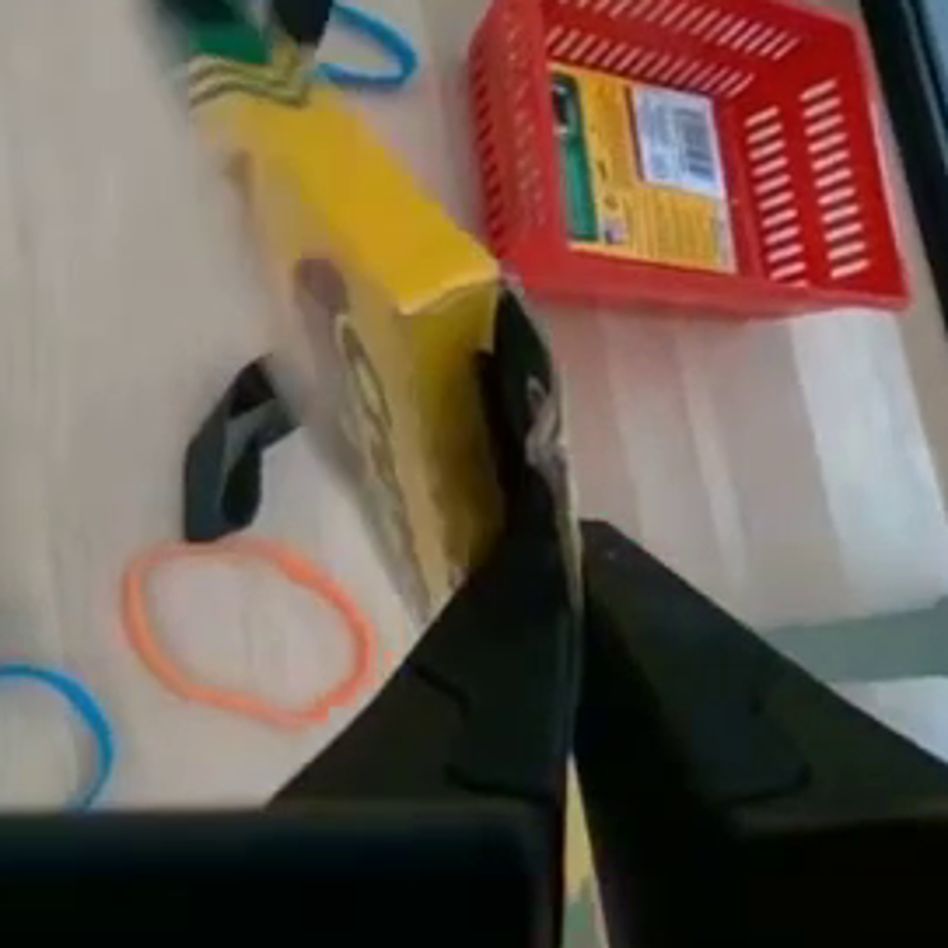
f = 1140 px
The real-world width of the orange coil located at (239, 547) is close to 1.8 inches.
End to end, the orange coil located at (239, 547) spans about 2.8 inches.
The orange coil located at (239, 547) appears at a camera distance of 12.1 inches.
